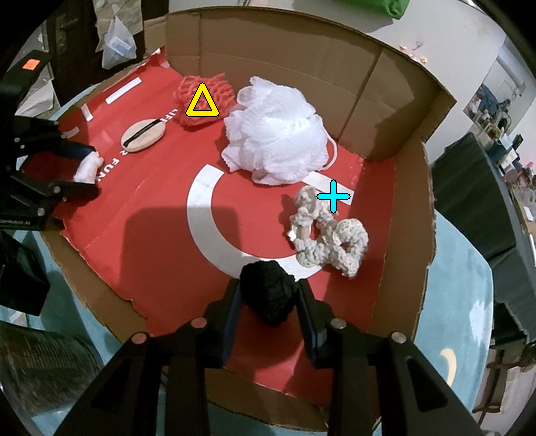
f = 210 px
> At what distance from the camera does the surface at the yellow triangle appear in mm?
around 156 mm
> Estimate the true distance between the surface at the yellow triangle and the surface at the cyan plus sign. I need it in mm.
around 155 mm
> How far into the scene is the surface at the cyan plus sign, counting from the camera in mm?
around 184 mm
